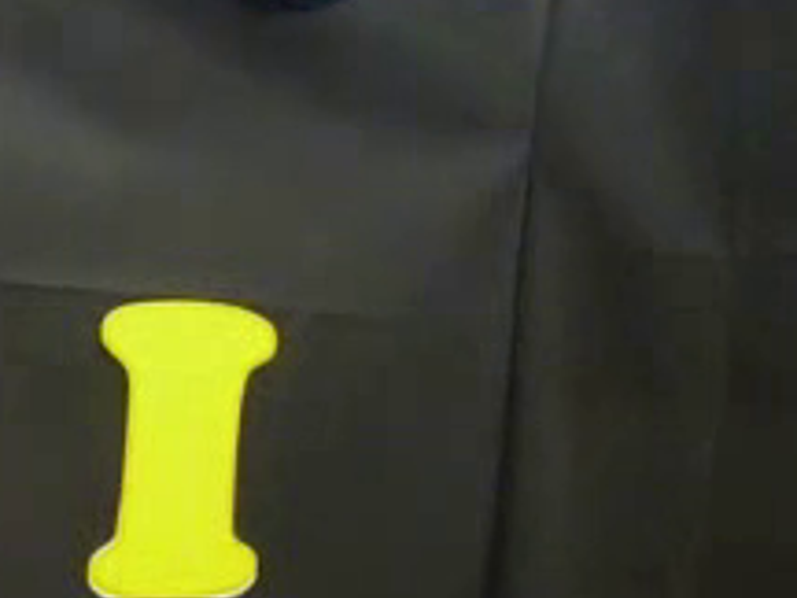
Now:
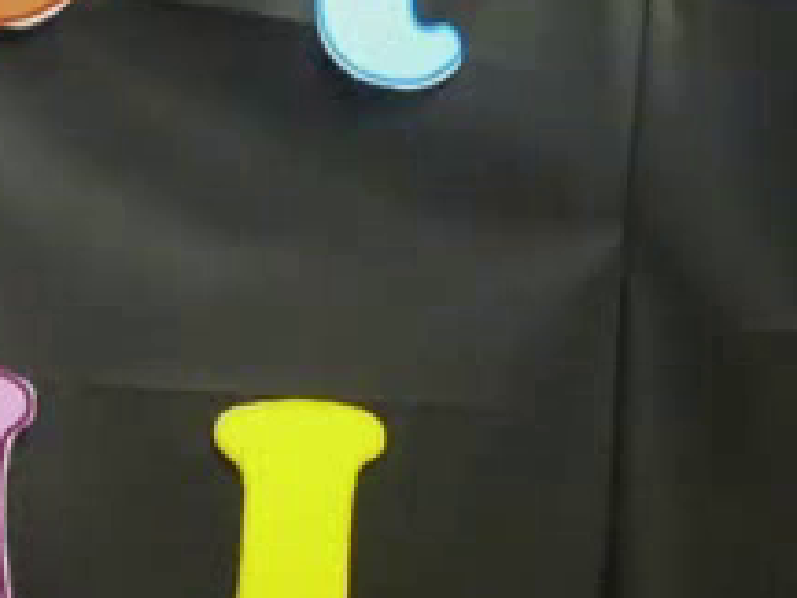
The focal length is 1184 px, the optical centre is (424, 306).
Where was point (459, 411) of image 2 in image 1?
[354, 320]
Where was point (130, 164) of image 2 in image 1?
[27, 63]
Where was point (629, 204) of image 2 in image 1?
[538, 118]
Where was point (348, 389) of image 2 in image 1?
[241, 293]
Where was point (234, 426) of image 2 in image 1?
[122, 326]
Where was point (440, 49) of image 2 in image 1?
out of view
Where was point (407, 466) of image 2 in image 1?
[298, 374]
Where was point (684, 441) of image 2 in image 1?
[578, 361]
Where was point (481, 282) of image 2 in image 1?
[379, 193]
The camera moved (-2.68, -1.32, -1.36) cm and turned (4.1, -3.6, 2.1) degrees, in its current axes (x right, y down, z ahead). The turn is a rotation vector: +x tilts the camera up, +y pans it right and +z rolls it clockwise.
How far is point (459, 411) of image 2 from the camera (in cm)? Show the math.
In image 1: (354, 320)
Lens distortion: too large to triangulate
Estimated depth ~ 100.7 cm
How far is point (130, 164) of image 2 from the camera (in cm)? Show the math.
In image 1: (27, 63)
Lens distortion: too large to triangulate
Estimated depth ~ 91.1 cm
